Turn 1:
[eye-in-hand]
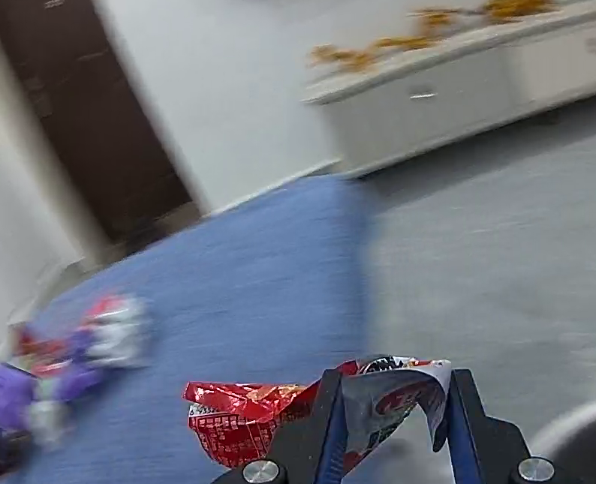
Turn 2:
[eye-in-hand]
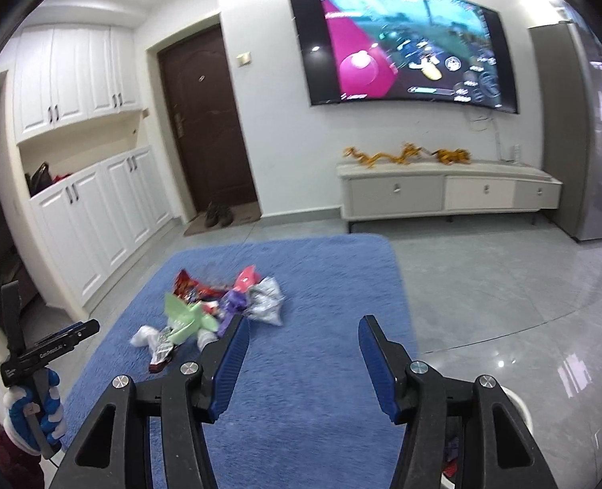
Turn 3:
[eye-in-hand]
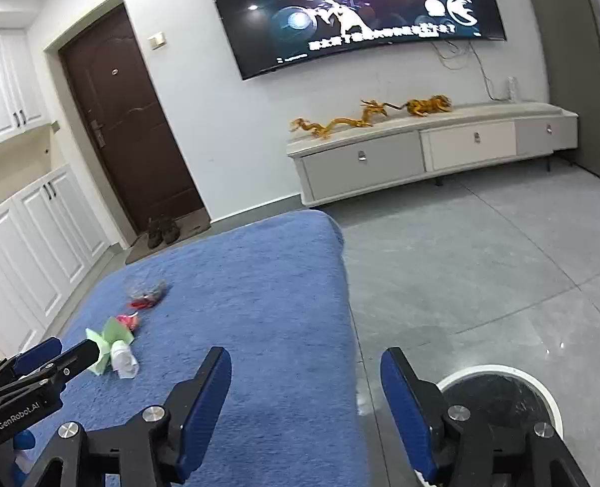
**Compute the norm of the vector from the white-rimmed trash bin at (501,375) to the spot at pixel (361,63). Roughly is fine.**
1.6 metres.

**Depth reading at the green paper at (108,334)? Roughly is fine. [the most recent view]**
0.4 metres.

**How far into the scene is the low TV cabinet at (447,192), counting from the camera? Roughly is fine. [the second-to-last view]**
1.3 metres.

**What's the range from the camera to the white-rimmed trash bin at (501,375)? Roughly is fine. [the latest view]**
0.4 metres.

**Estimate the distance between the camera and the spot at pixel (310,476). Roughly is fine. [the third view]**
0.2 metres.

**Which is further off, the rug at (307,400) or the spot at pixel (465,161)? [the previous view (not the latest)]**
The spot at pixel (465,161).

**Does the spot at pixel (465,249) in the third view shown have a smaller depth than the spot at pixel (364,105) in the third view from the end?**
Yes.

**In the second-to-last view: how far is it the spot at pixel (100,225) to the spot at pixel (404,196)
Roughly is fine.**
2.1 metres.

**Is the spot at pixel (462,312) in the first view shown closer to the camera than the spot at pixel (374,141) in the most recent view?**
Yes.

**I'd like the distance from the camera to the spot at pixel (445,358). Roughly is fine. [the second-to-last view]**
0.7 metres.

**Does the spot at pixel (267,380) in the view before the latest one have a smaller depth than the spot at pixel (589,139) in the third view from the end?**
Yes.

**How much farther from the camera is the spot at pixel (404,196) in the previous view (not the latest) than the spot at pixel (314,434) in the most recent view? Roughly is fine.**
1.1 metres.

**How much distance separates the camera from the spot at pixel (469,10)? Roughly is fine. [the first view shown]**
1.4 metres.

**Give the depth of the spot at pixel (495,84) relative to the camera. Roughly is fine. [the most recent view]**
1.4 metres.

